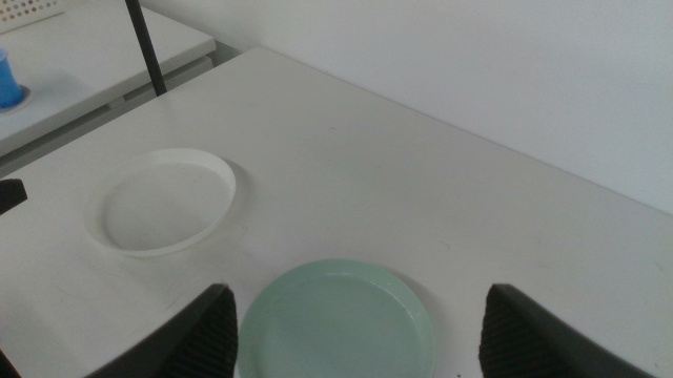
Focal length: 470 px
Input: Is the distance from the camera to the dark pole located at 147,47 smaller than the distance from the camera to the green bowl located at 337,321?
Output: no
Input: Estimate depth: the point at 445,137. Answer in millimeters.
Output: 686 mm
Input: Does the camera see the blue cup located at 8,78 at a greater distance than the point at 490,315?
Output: yes
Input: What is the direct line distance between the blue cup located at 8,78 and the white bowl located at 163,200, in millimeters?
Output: 374 mm
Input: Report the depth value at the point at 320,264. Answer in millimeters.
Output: 519 mm
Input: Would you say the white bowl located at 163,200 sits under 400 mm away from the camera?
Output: no
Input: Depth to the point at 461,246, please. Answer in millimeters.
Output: 545 mm
